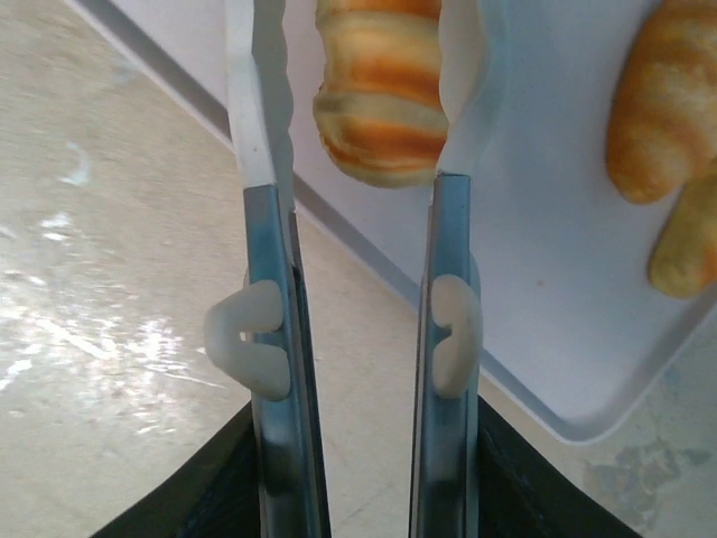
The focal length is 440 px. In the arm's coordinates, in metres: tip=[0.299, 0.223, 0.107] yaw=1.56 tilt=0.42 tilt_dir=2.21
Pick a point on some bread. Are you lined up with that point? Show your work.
Bread: at (683, 263)
Spot straight below the gripper: (365, 416)
Error right in the image ≈ 0.204 m
Error up in the image ≈ 0.000 m
Image right, in the arm's axes = (cos(yaw), sin(yaw)) = (cos(1.56), sin(1.56)) = (0.011, 1.000)
Image up, in the arm's axes = (-sin(yaw), cos(yaw)) = (-1.000, 0.011)
Move = error right * image right + error up * image up = 0.204 * (0.011, 1.000) + 0.000 * (-1.000, 0.011) = (0.002, 0.204) m
New position = tip + move = (0.299, 0.223) + (0.002, 0.204) = (0.301, 0.427) m
Length of the move = sqrt(0.002^2 + 0.204^2) = 0.204 m
Lined up (within 0.02 m)? 0.204 >= 0.02, so no
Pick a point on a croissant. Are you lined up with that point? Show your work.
Croissant: at (382, 123)
Spot straight below the gripper: (365, 416)
Error right in the image ≈ 0.018 m
Error up in the image ≈ 0.064 m
Image right, in the arm's axes = (cos(yaw), sin(yaw)) = (cos(1.56), sin(1.56)) = (0.011, 1.000)
Image up, in the arm's axes = (-sin(yaw), cos(yaw)) = (-1.000, 0.011)
Move = error right * image right + error up * image up = 0.018 * (0.011, 1.000) + 0.064 * (-1.000, 0.011) = (-0.064, 0.019) m
New position = tip + move = (0.299, 0.223) + (-0.064, 0.019) = (0.235, 0.242) m
Length of the move = sqrt((-0.064)^2 + 0.019^2) = 0.067 m
Lined up (within 0.02 m)? 0.067 >= 0.02, so no
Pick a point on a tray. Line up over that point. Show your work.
Tray: at (580, 335)
Spot straight below the gripper: (365, 416)
Error right in the image ≈ 0.160 m
Error up in the image ≈ -0.041 m (as if seen from straight overhead; perspective puts the point's pixel above the landing spot)
Image right, in the arm's axes = (cos(yaw), sin(yaw)) = (cos(1.56), sin(1.56)) = (0.011, 1.000)
Image up, in the arm's axes = (-sin(yaw), cos(yaw)) = (-1.000, 0.011)
Move = error right * image right + error up * image up = 0.160 * (0.011, 1.000) + (-0.041) * (-1.000, 0.011) = (0.043, 0.160) m
New position = tip + move = (0.299, 0.223) + (0.043, 0.160) = (0.342, 0.383) m
Length of the move = sqrt(0.043^2 + 0.160^2) = 0.166 m
Lined up before the move (within 0.02 m)? 0.166 >= 0.02, so no
